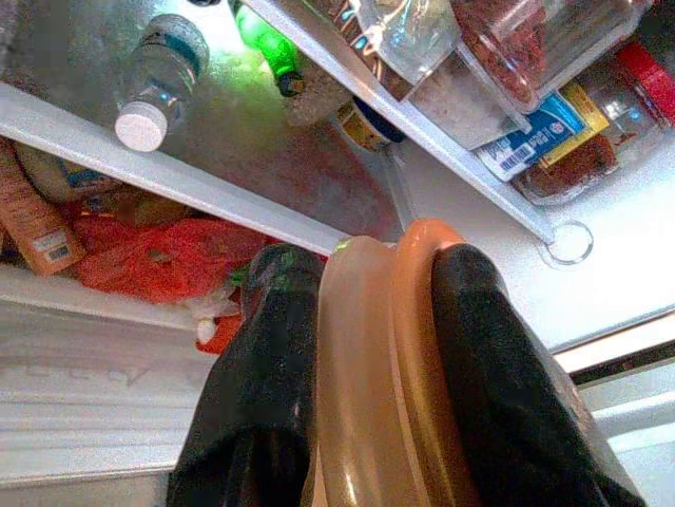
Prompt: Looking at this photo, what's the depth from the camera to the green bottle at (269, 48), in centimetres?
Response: 48.2 centimetres

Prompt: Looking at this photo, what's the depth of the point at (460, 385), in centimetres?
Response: 6.4 centimetres

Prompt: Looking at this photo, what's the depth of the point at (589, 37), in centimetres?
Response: 25.6 centimetres

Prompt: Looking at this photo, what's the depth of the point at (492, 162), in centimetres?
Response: 35.6 centimetres

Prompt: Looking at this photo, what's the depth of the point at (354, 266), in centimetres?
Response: 9.3 centimetres

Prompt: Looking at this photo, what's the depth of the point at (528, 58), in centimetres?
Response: 25.6 centimetres

